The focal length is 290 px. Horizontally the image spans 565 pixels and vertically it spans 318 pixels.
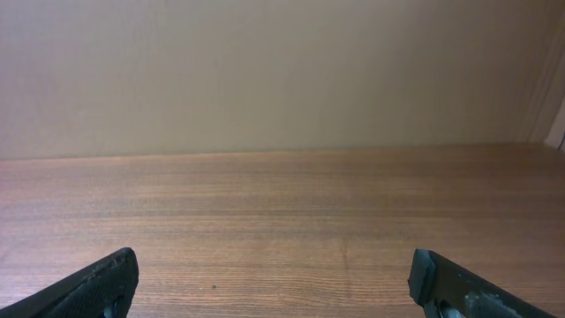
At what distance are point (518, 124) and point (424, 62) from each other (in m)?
0.26

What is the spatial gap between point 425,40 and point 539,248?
38.9 cm

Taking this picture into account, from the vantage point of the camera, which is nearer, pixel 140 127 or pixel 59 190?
pixel 59 190

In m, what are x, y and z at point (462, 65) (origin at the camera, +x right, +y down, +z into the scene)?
(0.359, -0.182, 0.558)

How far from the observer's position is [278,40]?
1.797 feet

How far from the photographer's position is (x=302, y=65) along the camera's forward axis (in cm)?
56.7

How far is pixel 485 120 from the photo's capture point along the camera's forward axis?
0.60 meters

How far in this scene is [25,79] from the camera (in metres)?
0.59

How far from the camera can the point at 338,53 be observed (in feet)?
1.82

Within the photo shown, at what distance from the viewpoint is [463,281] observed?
7.2 cm

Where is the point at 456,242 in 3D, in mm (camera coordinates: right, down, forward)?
(224, 106, 359)

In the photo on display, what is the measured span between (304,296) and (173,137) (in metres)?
0.47

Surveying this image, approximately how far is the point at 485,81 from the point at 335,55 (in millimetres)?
307

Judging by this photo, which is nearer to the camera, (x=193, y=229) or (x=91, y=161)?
(x=193, y=229)

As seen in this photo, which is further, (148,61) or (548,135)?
(548,135)

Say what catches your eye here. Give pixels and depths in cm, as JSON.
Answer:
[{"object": "beige wall", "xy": [264, 71], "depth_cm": 57.3}]

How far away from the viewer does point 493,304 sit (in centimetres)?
6.3

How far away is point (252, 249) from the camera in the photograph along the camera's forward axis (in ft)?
1.20
